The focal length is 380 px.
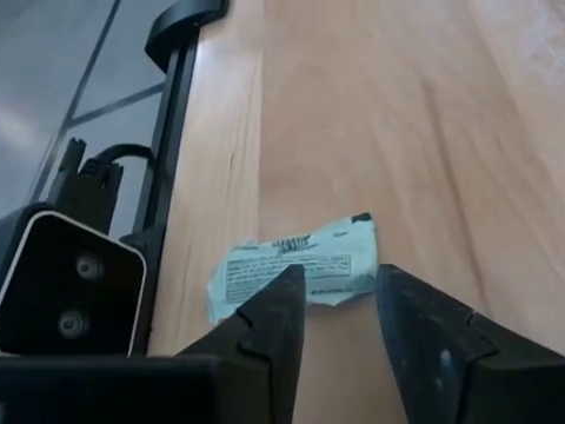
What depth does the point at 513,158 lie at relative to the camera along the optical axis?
98 mm

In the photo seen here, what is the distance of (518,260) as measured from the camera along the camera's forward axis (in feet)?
0.284

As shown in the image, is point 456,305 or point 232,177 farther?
point 232,177

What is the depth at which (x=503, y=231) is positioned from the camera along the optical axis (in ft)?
0.298

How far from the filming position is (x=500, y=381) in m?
0.049

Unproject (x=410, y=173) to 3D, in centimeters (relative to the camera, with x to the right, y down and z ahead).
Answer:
(3.7, -1.1, 10.8)

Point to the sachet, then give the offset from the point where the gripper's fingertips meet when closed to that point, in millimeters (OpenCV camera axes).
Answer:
(332, 262), offset (-3, -6, -7)

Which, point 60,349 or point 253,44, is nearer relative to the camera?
point 60,349

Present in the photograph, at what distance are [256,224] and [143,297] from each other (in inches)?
1.76

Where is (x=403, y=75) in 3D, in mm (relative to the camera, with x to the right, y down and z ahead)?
(41, -46, 125)

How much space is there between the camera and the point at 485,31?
12.0 centimetres

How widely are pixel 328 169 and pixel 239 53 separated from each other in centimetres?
7.8

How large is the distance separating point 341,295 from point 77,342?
82 millimetres

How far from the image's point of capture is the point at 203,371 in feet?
0.113

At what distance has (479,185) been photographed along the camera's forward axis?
3.86 inches

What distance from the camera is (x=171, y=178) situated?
0.145 m

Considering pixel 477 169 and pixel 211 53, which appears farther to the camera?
pixel 211 53

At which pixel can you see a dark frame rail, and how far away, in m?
(166, 130), 0.159 m

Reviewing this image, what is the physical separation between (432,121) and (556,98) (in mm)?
33
